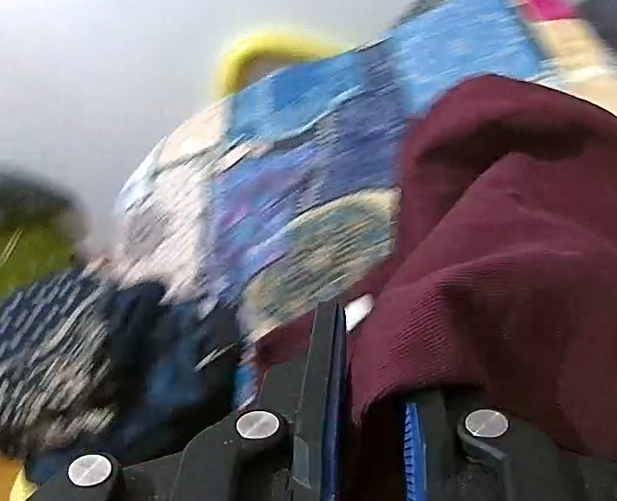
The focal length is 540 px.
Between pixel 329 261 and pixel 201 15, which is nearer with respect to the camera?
pixel 329 261

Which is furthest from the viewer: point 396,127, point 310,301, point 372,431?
point 396,127

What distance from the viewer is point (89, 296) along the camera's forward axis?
22.18 inches

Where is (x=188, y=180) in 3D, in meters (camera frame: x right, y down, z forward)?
(-0.185, -0.104, 0.813)

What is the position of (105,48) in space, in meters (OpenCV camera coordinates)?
(-0.626, -0.588, 1.466)

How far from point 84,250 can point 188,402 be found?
5.580ft

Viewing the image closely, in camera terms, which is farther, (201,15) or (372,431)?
(201,15)

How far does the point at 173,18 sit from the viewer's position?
1.42 metres

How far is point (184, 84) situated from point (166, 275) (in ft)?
3.26

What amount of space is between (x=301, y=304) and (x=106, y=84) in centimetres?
134.4

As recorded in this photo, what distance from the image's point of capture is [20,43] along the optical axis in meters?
1.44

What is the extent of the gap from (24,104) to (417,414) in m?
1.84

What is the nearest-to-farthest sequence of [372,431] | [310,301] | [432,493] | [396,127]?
[432,493] < [372,431] < [310,301] < [396,127]

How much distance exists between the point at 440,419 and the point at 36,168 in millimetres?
1952

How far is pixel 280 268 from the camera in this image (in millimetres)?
539

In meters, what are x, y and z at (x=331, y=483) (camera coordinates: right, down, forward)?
(0.003, 0.034, 0.073)

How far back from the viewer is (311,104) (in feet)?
2.61

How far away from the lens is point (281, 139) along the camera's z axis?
2.603 ft

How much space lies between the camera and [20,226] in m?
1.72

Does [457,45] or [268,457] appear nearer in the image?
[268,457]

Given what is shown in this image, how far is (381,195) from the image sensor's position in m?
0.54

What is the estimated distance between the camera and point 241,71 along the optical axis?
1520 millimetres

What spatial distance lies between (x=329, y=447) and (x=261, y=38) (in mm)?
1523
